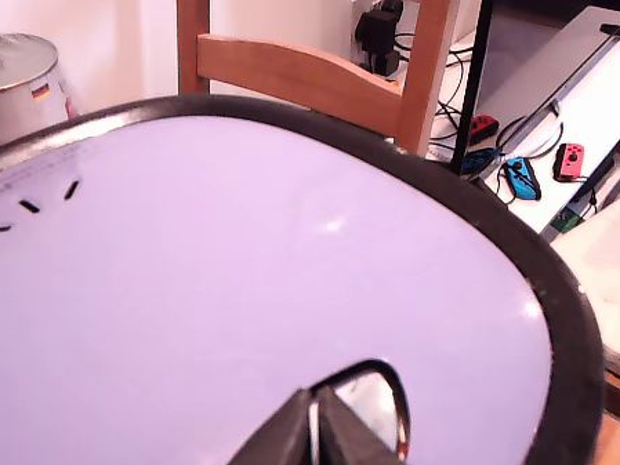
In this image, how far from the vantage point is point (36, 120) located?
1.522ft

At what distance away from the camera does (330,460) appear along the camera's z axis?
10.4 centimetres

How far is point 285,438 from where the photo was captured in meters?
0.105

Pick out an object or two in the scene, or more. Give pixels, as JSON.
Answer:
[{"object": "lid", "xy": [188, 347]}]

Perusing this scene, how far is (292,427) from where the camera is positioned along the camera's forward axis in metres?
0.108

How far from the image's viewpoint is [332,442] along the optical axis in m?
0.104
